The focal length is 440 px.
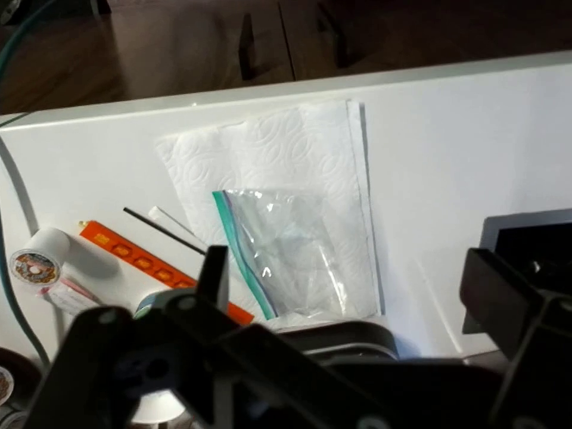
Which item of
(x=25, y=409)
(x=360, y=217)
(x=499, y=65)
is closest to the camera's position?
(x=499, y=65)

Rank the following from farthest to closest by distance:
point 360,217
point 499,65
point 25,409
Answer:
point 25,409 → point 360,217 → point 499,65

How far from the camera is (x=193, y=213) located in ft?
1.457

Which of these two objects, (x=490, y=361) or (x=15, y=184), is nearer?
(x=15, y=184)

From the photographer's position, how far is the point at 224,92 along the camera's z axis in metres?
0.394

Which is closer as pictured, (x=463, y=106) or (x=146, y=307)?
(x=463, y=106)

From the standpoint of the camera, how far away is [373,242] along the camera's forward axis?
1.571 ft

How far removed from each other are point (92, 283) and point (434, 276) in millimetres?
395

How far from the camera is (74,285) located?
1.604ft

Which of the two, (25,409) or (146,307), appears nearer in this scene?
(146,307)

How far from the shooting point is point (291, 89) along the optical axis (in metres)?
0.391

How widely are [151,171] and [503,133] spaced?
33.0 centimetres

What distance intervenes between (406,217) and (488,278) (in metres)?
0.324

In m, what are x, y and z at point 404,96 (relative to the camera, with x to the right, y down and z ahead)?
(0.103, -0.103, 0.389)

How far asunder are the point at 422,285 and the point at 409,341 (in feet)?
0.326

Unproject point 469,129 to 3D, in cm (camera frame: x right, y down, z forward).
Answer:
(16.6, -7.7, 40.9)

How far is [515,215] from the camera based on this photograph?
1.535 feet

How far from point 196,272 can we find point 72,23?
921mm

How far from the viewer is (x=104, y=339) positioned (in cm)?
9.6

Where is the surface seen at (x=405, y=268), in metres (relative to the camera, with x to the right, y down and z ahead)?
(0.135, 0.061, 0.505)

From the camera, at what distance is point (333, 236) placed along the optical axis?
0.467 metres

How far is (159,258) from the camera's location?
47.7cm

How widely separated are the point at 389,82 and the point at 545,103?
0.460ft
